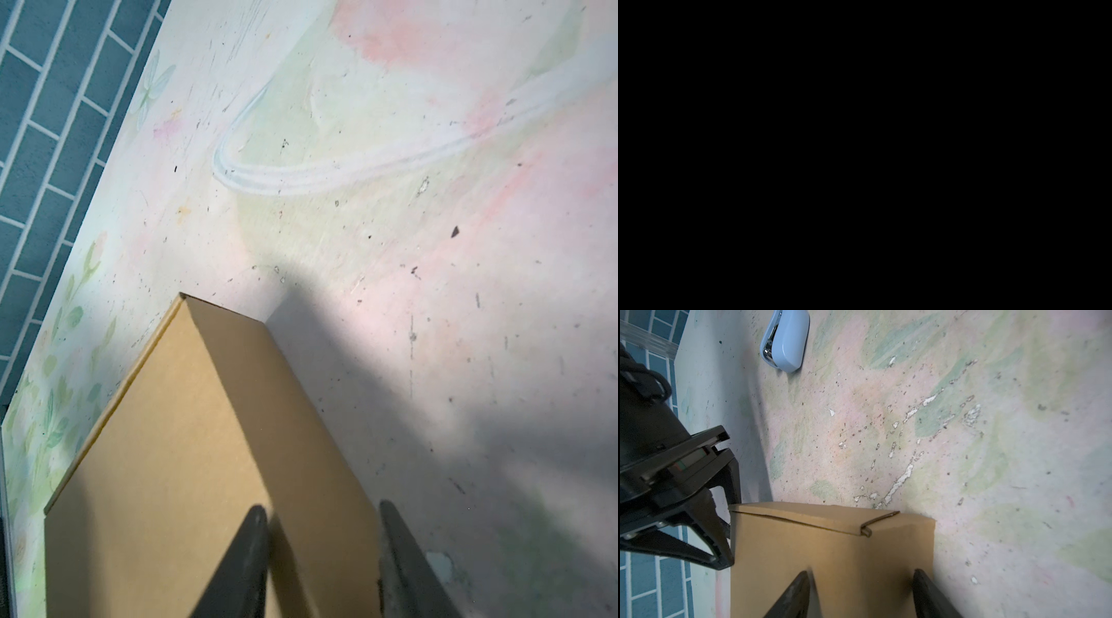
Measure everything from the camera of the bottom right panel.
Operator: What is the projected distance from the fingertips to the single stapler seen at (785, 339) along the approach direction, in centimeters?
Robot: About 13.8 cm
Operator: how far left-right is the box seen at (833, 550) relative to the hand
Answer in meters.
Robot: 0.012 m left
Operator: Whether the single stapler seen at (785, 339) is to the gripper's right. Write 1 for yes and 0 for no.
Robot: 0
